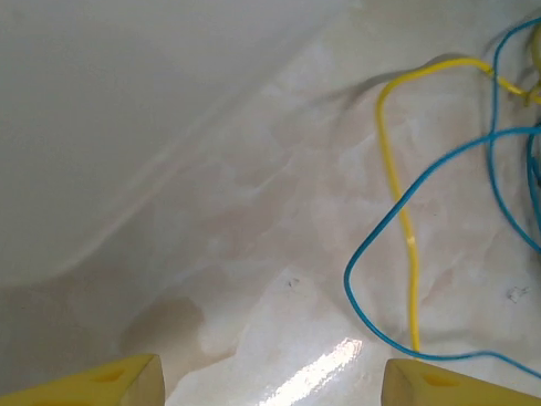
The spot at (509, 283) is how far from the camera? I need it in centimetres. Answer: 19.2 cm
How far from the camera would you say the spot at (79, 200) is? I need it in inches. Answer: 4.7 in
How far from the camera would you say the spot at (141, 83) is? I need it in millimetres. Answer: 131 mm
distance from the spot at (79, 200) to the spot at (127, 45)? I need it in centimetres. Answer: 4.8 cm
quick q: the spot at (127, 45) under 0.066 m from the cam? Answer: Nope
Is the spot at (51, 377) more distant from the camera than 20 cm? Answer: Nope
